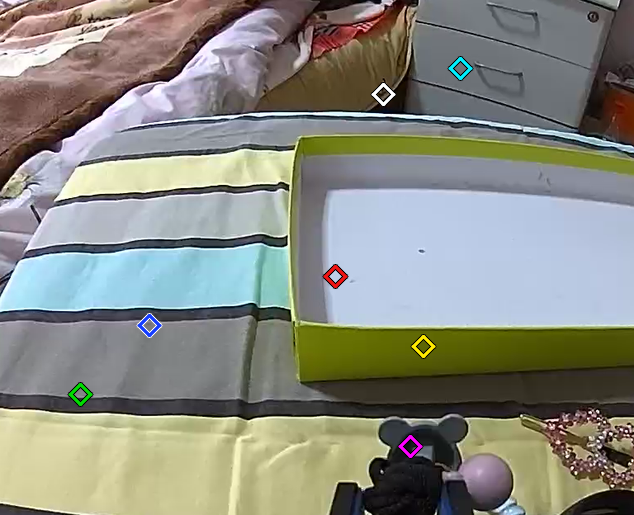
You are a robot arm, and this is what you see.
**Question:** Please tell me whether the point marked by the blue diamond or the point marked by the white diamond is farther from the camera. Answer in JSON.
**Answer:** {"value": "point marked by the white diamond"}

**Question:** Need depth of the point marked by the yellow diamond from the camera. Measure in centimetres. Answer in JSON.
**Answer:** {"value_cm": 18.5}

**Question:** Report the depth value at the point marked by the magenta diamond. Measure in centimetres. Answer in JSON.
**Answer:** {"value_cm": 11.7}

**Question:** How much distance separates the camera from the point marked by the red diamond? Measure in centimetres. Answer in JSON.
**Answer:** {"value_cm": 24.5}

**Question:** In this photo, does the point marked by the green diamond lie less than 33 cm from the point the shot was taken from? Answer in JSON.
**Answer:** {"value": true}

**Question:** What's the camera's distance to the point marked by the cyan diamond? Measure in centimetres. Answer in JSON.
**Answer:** {"value_cm": 100.0}

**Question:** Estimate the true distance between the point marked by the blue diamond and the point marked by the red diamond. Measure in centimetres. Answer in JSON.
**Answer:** {"value_cm": 9.1}

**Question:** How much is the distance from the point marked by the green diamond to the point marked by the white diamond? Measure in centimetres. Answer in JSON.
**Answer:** {"value_cm": 95.3}

